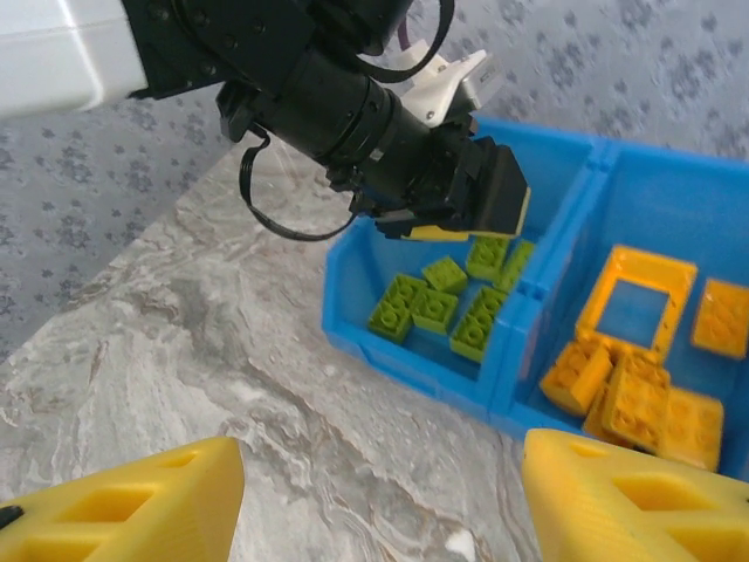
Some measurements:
**In this wrist-cam shot, is the yellow brick seen at (581, 369) right of the fingers? True or false?**
true

**Give the straight-line distance between the green brick seen at (446, 275) and the tool tip. In m, please. Leave out the unit.**
0.347

**Robot, how far forward along the gripper's axis is the yellow brick seen at (581, 369) from your fingertips? In m, please. Leave out the unit.**
0.210

